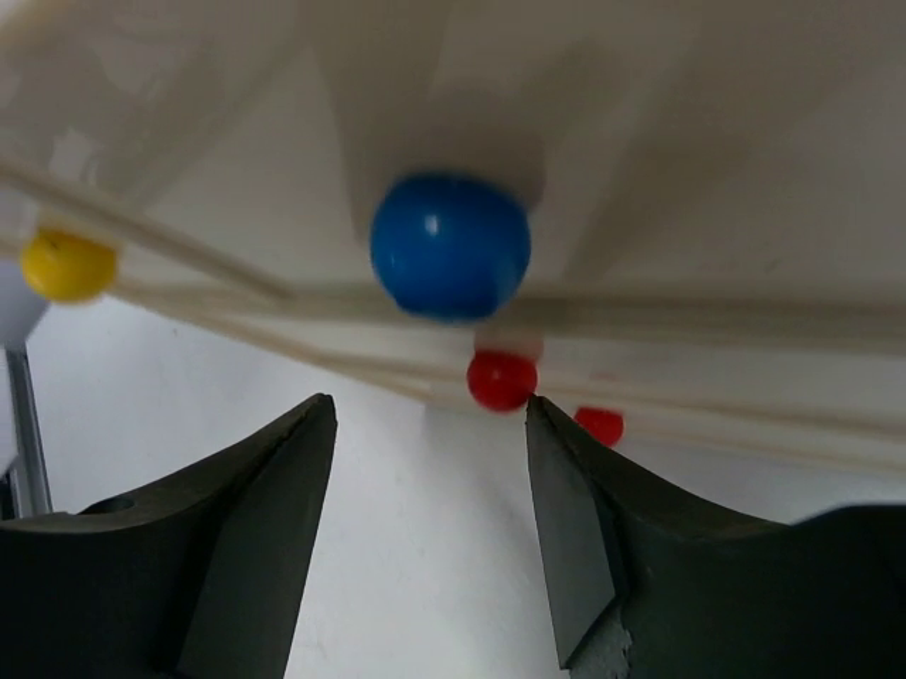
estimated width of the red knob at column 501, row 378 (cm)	2
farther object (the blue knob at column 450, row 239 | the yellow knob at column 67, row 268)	yellow knob
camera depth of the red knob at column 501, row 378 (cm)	14
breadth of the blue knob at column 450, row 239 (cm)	2
